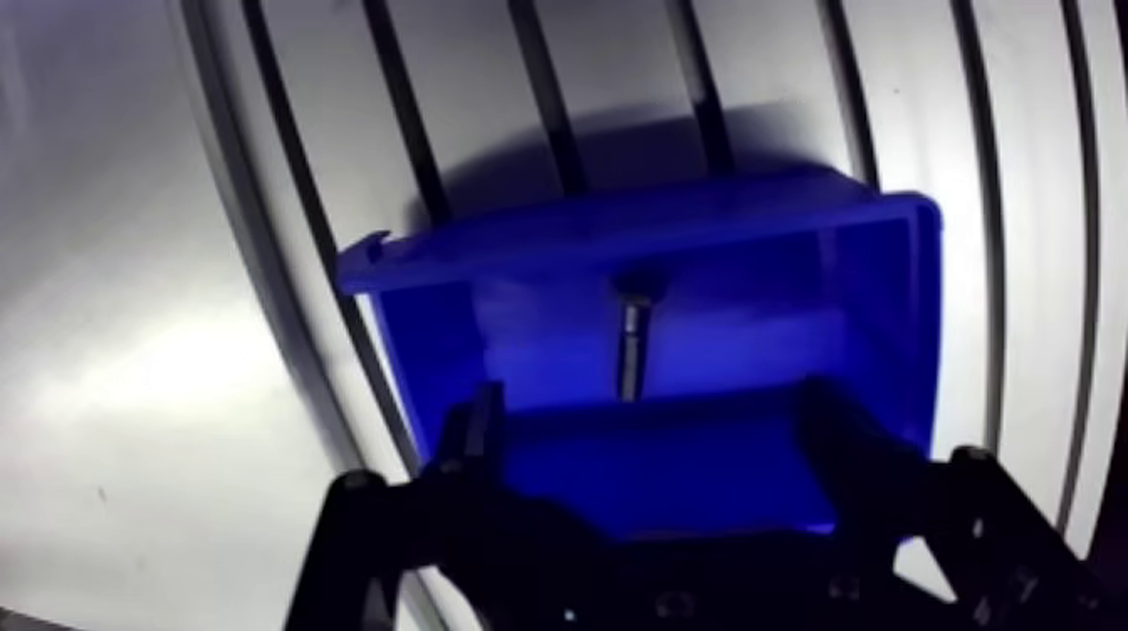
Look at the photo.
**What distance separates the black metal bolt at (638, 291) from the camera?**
8.7 inches

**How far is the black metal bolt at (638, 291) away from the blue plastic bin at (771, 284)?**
1.9 inches

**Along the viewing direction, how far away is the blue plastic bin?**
8.5 inches

